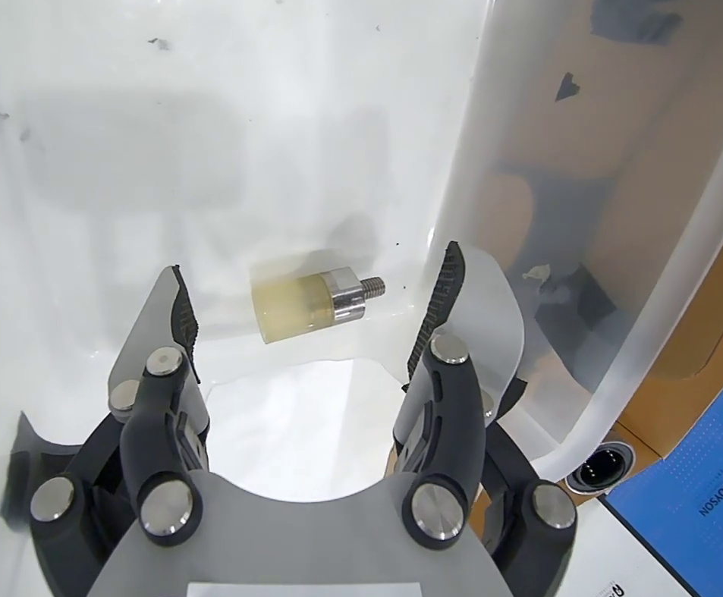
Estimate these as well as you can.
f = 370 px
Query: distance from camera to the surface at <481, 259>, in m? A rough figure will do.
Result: 0.11 m
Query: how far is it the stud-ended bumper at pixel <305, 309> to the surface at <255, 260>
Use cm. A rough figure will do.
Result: 3 cm
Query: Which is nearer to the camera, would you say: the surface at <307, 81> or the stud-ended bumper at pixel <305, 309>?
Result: The surface at <307, 81>
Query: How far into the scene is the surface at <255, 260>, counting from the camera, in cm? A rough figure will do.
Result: 16 cm
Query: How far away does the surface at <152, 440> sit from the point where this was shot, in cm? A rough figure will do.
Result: 7 cm
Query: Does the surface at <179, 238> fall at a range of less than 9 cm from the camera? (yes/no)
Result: No
